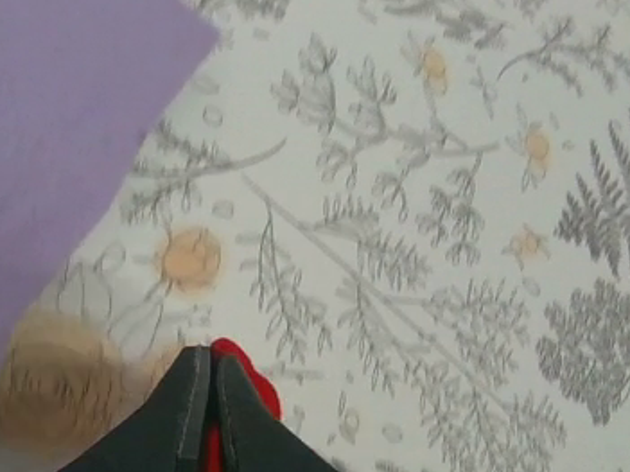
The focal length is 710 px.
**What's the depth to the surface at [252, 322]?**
215 millimetres.

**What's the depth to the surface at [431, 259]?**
260 millimetres.

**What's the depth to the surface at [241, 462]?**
84 millimetres.

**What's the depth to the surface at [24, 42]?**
177 millimetres.

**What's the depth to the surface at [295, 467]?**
84 millimetres.

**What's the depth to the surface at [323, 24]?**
260 millimetres.

